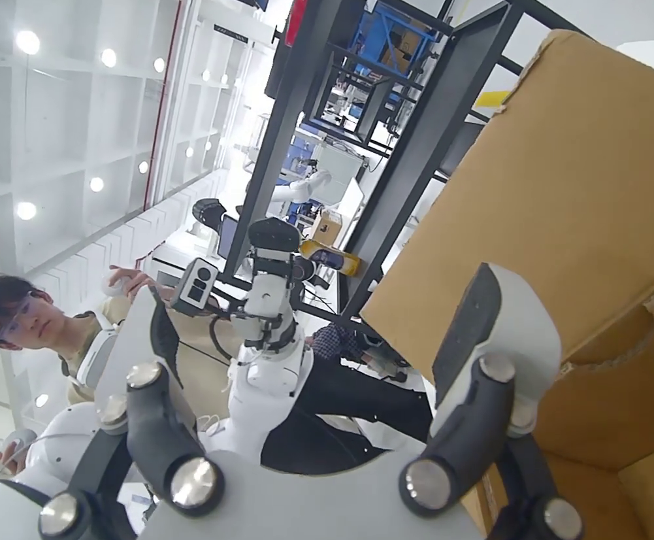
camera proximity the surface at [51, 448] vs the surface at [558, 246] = The surface at [558, 246]
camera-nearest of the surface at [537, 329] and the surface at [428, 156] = The surface at [537, 329]
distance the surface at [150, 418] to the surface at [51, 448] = 521 mm
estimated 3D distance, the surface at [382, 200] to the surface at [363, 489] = 877 mm
